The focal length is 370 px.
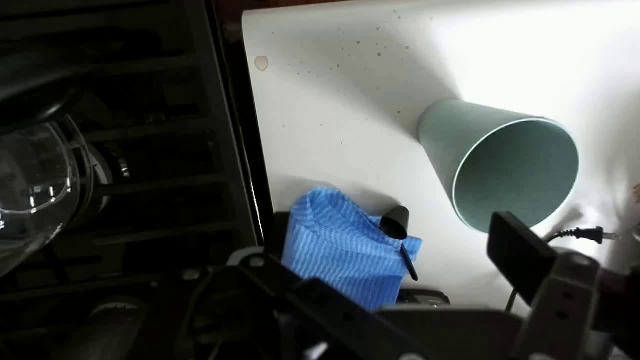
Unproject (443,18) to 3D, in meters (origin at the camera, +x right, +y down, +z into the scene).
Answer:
(0.107, -0.145, 0.324)

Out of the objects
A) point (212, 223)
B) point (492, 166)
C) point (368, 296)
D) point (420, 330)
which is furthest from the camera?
point (368, 296)

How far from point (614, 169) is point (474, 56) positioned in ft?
0.706

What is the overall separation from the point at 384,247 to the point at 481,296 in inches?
6.53

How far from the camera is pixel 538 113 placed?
1.205 feet

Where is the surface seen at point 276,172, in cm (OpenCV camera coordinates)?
(-4.7, -1.0, 37.6)

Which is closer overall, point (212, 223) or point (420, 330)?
point (420, 330)

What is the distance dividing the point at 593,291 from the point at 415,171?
0.298m

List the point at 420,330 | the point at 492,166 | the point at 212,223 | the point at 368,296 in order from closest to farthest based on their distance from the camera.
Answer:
the point at 420,330 < the point at 492,166 < the point at 212,223 < the point at 368,296

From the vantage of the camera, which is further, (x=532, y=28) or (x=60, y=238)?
(x=60, y=238)

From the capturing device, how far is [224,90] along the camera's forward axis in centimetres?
30.8

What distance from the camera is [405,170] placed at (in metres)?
0.387

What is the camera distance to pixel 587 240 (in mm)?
444

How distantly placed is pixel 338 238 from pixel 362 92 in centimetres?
15.5

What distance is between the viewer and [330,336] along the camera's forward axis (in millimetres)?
79

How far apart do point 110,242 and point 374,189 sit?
0.902ft

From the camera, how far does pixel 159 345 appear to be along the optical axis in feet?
0.269

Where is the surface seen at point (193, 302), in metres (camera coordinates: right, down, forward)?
(-0.033, 0.031, 0.096)

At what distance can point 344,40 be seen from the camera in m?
0.326

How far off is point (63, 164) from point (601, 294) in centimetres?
33.2

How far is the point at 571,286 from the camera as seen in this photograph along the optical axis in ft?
0.314

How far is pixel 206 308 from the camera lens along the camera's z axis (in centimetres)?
9.9
